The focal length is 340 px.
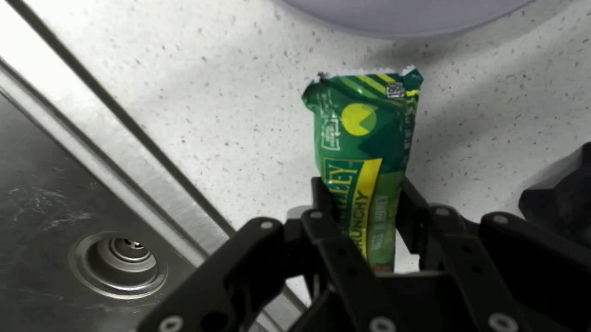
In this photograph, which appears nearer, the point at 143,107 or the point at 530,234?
the point at 530,234

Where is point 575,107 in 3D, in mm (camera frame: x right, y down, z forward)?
(187, -37, 227)

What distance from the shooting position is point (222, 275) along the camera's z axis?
0.310 feet

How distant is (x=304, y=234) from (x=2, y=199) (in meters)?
0.408

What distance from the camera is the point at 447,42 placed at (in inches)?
7.85

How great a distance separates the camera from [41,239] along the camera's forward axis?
399 mm

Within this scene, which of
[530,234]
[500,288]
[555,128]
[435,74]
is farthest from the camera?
[555,128]

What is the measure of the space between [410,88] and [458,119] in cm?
10.9

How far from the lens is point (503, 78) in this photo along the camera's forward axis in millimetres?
213

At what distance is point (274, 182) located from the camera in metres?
0.236

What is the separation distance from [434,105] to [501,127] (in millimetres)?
54

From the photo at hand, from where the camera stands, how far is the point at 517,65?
210 millimetres

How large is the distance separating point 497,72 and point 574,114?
0.070 m

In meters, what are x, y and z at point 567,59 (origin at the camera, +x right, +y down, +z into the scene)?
(0.167, -0.064, 0.210)

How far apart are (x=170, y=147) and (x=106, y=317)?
15.40 inches

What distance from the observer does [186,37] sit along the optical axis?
0.186 metres

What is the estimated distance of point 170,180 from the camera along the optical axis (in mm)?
226

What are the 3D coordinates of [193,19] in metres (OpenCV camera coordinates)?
(-0.057, -0.077, 0.182)

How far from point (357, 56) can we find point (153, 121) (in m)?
0.130

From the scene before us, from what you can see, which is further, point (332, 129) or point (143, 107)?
point (143, 107)

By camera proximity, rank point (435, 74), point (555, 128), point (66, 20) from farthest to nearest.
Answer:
point (555, 128) → point (435, 74) → point (66, 20)

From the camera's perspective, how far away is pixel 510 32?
200 mm

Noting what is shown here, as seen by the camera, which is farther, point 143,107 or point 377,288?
point 143,107
